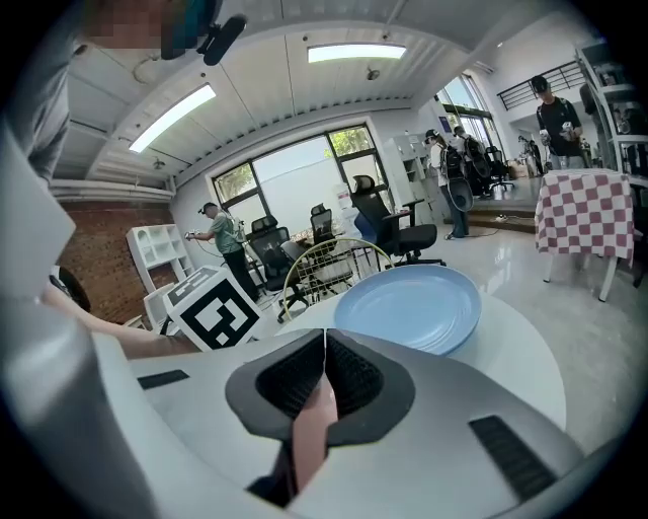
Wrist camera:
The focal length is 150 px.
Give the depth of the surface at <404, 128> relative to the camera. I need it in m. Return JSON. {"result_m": 2.523}
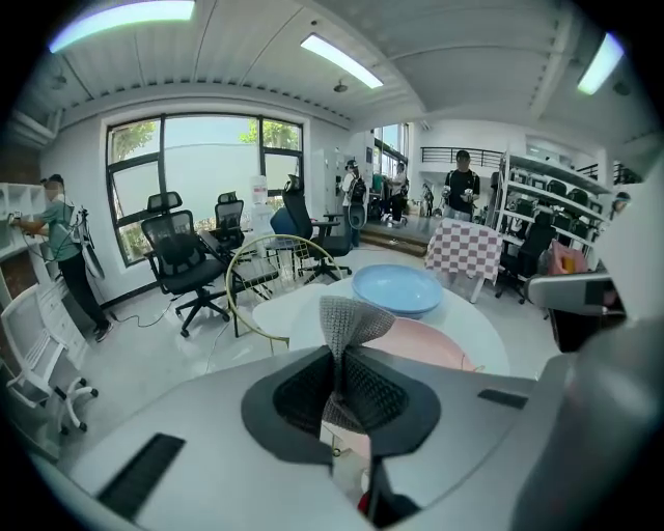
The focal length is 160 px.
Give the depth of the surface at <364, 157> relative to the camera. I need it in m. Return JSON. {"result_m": 3.782}
